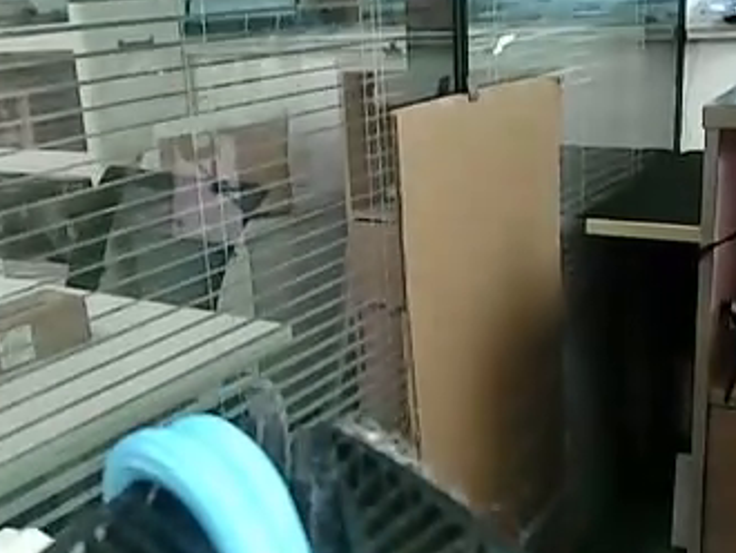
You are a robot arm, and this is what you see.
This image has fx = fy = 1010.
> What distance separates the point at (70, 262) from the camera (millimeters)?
Estimated at 882 mm.
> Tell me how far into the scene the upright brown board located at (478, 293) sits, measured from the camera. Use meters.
It's about 1.450 m away.
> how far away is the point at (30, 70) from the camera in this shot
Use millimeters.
819 mm or so.
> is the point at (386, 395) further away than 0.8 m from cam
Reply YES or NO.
YES.
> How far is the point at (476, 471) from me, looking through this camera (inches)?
The camera is 58.8 in from the point at (476, 471).
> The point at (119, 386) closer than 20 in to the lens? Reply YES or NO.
NO.
